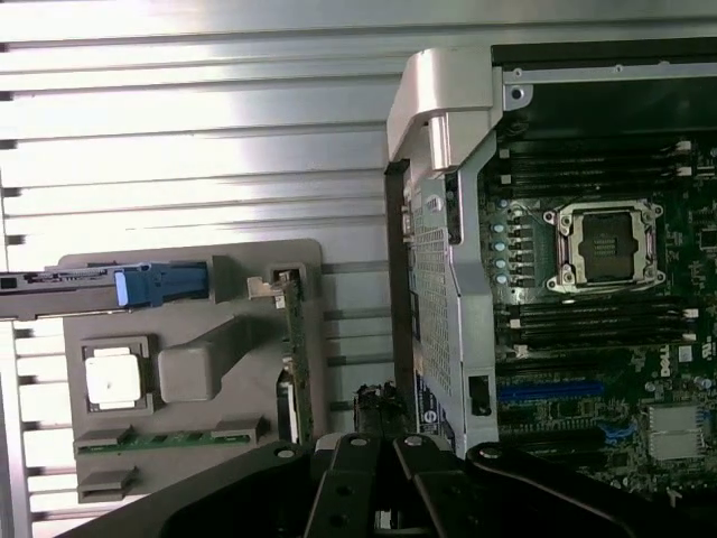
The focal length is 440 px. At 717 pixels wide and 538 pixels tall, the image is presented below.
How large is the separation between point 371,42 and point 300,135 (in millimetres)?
99

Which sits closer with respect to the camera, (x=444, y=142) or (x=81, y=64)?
(x=444, y=142)

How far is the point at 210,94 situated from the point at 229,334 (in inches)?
8.17

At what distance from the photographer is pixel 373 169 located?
37.6 cm

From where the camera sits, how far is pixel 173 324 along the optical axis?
1.211 feet

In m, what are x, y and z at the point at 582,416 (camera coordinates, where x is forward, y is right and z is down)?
(0.371, 0.190, 0.121)

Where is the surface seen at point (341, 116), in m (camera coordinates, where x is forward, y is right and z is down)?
(0.374, -0.014, -0.134)

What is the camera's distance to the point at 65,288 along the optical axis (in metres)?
0.22

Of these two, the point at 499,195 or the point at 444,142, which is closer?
the point at 444,142

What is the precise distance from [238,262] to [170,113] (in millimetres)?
139

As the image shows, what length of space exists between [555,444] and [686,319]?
0.493 feet

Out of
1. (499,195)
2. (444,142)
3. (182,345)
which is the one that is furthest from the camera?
(499,195)

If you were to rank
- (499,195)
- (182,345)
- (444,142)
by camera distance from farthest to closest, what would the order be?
(499,195) > (182,345) > (444,142)

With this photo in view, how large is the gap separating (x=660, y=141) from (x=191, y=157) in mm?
392

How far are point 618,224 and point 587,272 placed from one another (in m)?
0.05

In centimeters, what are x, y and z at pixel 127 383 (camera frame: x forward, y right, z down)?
(35.4, -18.6, 8.9)

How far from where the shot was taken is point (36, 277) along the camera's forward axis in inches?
8.65

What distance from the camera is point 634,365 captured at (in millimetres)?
371

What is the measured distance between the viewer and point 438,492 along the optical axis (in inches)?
3.28

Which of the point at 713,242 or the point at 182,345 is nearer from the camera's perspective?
the point at 182,345

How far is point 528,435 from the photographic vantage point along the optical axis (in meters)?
0.37

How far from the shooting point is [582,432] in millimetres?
371

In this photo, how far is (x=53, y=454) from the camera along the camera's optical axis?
0.38 metres
